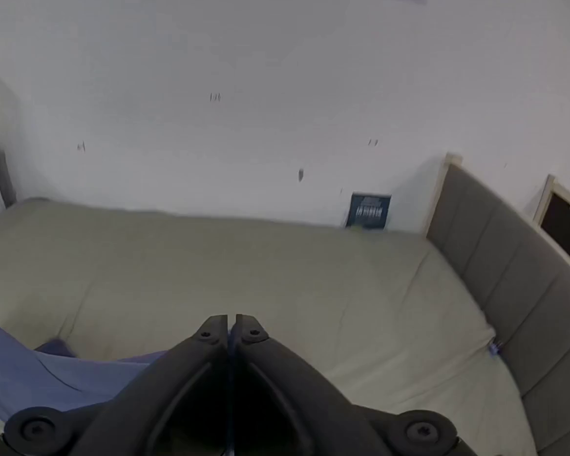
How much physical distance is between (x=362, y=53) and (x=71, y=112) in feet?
4.003

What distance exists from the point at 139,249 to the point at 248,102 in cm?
64.6

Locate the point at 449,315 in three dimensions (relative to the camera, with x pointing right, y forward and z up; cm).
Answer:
(47.1, 69.0, -25.0)

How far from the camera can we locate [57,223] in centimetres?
87.7

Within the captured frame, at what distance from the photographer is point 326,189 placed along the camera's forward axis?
1.108 metres

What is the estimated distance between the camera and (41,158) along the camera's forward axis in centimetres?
97.8

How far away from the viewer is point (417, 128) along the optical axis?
983mm

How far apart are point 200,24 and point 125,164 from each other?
65.7 cm

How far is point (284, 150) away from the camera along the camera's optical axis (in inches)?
40.21

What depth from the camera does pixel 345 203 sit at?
44.94 inches

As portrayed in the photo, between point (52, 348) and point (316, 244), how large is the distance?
86.4 cm

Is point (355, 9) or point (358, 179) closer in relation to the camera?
point (355, 9)

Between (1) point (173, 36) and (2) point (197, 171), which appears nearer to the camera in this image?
(1) point (173, 36)

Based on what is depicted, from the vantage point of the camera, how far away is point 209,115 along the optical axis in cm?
94.1

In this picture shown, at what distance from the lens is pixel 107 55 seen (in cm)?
78.0

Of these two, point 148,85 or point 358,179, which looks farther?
point 358,179

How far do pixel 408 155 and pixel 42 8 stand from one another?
1720 mm

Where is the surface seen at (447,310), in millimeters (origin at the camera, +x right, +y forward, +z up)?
(474, 704, -240)

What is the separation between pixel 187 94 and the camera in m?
0.893

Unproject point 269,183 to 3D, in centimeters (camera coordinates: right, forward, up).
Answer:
(-6.0, 108.9, 17.7)

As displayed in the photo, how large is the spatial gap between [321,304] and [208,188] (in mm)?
654
